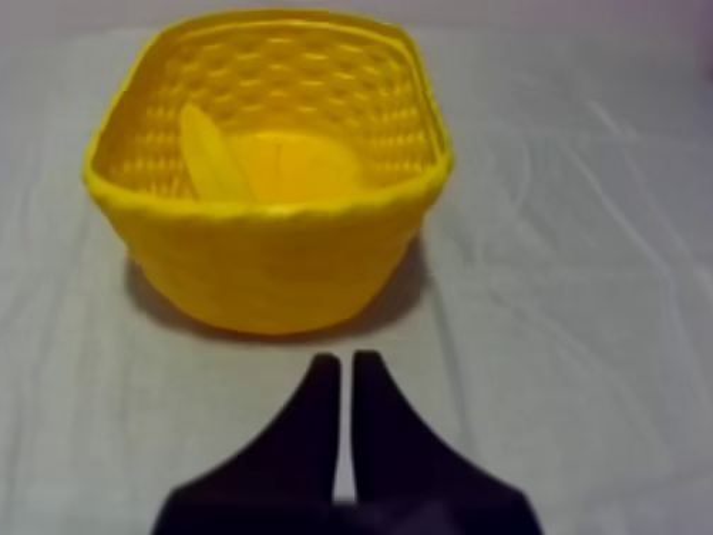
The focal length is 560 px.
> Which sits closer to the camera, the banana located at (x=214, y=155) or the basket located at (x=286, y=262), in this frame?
The basket.
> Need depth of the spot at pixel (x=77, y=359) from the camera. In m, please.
0.277 m.
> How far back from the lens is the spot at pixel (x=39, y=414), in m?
0.251 m.
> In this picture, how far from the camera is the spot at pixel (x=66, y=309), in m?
0.297 m.
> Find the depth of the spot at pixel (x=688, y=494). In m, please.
0.255 m.
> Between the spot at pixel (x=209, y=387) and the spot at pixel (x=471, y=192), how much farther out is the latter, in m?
0.126 m.
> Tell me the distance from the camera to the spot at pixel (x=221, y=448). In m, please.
0.255 m.
